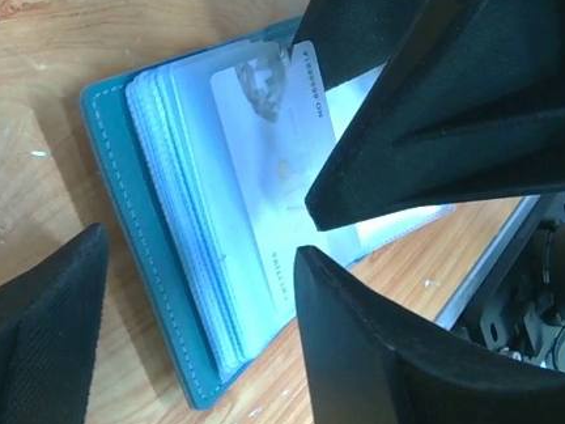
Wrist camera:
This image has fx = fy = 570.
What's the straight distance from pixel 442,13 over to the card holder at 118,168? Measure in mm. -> 91 mm
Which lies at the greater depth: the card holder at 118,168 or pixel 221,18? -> Pixel 221,18
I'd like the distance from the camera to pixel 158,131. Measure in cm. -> 15.9 cm
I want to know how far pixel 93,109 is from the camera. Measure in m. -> 0.150 m
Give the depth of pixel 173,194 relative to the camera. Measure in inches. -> 6.4 in
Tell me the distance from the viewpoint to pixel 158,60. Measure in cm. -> 18.5 cm
